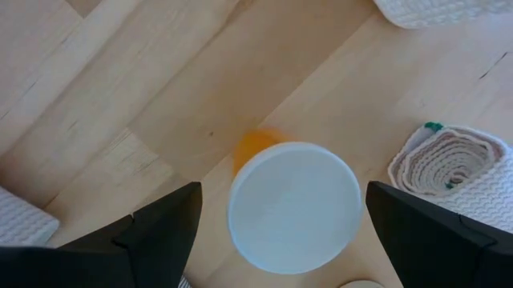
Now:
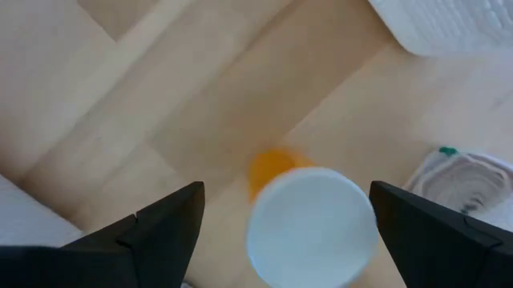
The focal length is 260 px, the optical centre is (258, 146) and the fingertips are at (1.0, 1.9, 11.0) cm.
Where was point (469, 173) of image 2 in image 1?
[454, 147]
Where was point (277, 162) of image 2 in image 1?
[261, 142]
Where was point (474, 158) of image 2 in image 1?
[460, 132]
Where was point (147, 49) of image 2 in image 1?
[119, 25]
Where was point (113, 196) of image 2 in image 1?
[94, 182]
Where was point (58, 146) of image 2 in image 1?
[29, 133]
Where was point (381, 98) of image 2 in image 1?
[365, 73]
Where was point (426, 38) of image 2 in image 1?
[411, 8]
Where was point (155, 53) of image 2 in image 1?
[128, 30]
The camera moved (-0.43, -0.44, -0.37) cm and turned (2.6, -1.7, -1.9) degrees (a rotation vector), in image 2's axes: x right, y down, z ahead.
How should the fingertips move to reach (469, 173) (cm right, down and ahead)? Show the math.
Match in image 1: (454, 147)
Lens distortion: small
Without the rotation = (454, 147) rotated by (-2.6, 1.7, 1.9) degrees = (466, 166)
Shift in y = 166 - 173 = -7 px, too small to triangulate
Estimated depth: about 14.5 cm
Right of the camera = (x - centre x) * depth / focal length = (469 - 258) * 14.5 / 260 = 11.8 cm
Down from the camera = (y - centre y) * depth / focal length = (173 - 146) * 14.5 / 260 = 1.5 cm
From the fingertips = (right, down, depth) - fingertips = (11.8, 1.5, 14.5) - (1.0, 1.9, 11.0) = (10.8, -0.4, 3.5) cm
Between the fingers? no
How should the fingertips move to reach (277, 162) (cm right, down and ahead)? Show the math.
Match in image 1: (261, 142)
Lens distortion: small
Without the rotation = (261, 142) rotated by (-2.6, 1.7, 1.9) degrees = (269, 154)
Shift in x = 269 - 277 = -8 px, too small to triangulate
Estimated depth: about 13.7 cm
Right of the camera = (x - centre x) * depth / focal length = (277 - 258) * 13.7 / 260 = 1.0 cm
Down from the camera = (y - centre y) * depth / focal length = (162 - 146) * 13.7 / 260 = 0.8 cm
From the fingertips = (right, down, depth) - fingertips = (1.0, 0.8, 13.7) - (1.0, 1.9, 11.0) = (0.0, -1.1, 2.7) cm
Between the fingers? no
